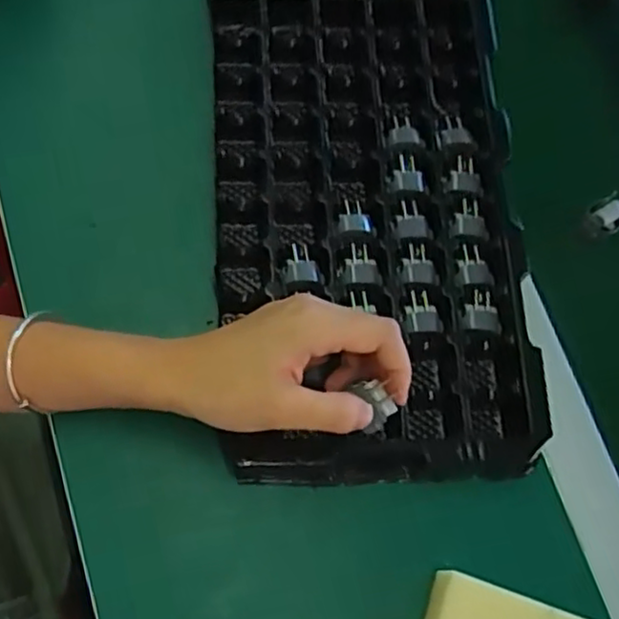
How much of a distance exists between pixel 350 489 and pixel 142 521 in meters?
0.130

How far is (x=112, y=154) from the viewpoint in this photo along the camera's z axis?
74.5 cm

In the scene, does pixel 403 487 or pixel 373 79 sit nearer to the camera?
pixel 403 487

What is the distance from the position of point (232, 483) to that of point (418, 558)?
12.0 cm

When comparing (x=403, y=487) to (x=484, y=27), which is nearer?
(x=403, y=487)

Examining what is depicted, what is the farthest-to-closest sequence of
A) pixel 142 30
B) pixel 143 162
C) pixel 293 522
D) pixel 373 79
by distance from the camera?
pixel 143 162 > pixel 142 30 > pixel 373 79 > pixel 293 522

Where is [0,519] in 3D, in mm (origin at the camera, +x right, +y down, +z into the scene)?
(-238, 161, 477)

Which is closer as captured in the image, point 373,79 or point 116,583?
point 116,583

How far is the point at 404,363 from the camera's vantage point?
0.368 meters

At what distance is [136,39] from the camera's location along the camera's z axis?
0.669 metres

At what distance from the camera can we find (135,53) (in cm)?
68.0

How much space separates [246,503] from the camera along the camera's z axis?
0.403 m

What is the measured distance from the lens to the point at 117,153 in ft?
2.445

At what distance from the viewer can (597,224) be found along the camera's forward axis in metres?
0.515

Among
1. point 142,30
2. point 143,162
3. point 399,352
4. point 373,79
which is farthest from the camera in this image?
point 143,162

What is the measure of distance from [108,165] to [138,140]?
4.4cm

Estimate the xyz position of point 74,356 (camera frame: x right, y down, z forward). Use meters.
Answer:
(-0.132, 0.026, 0.363)

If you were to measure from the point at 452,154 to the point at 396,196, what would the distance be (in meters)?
0.051

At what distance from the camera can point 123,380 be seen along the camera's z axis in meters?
0.362

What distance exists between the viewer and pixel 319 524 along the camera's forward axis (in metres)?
0.404

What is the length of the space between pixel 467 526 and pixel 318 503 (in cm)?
9.2

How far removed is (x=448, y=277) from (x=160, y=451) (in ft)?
0.710

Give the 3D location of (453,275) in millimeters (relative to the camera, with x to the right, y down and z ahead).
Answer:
(90, -20, 462)
